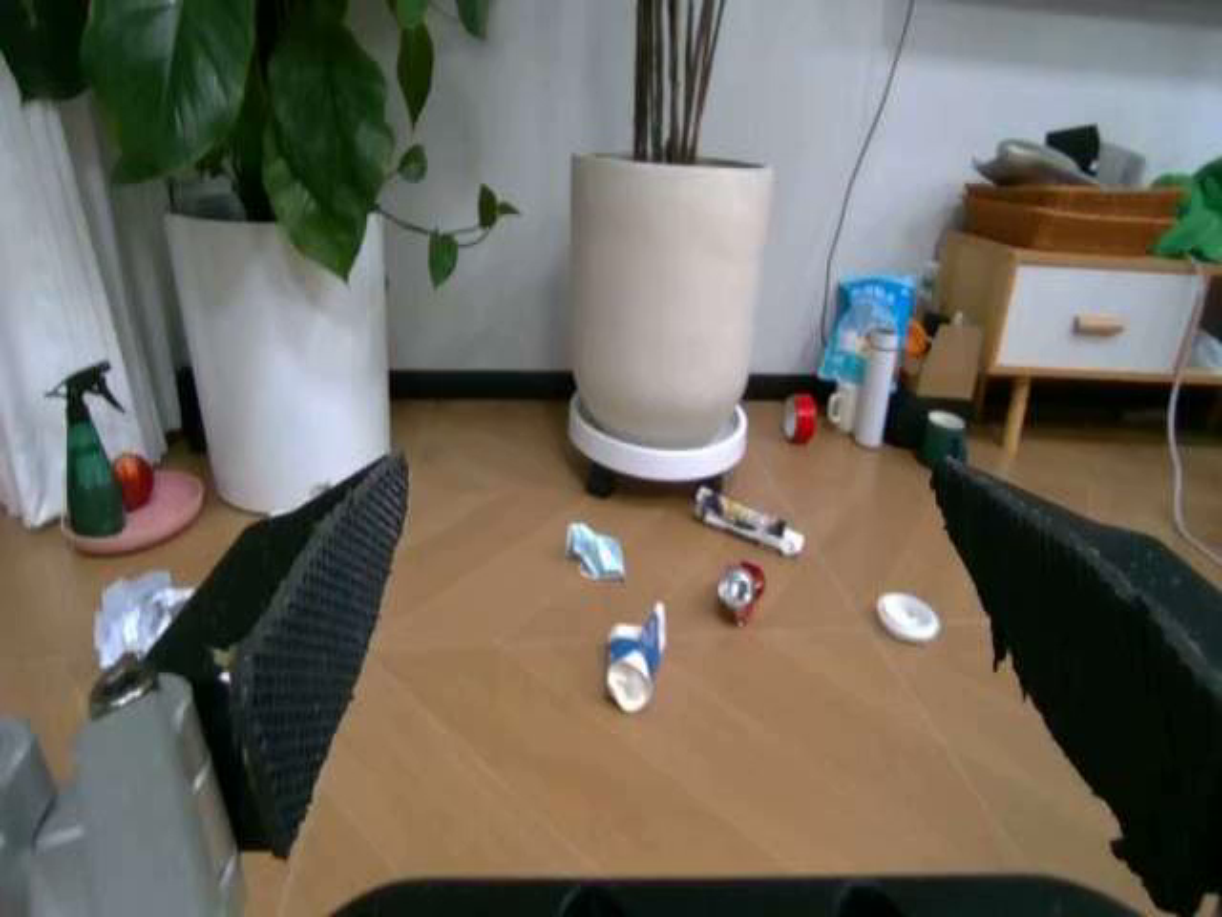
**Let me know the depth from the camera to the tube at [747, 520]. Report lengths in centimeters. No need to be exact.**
116 centimeters

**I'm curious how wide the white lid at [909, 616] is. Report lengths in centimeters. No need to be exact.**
10 centimeters

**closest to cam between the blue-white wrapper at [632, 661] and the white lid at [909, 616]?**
The blue-white wrapper

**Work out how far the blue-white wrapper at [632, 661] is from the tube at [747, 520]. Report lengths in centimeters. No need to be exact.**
43 centimeters

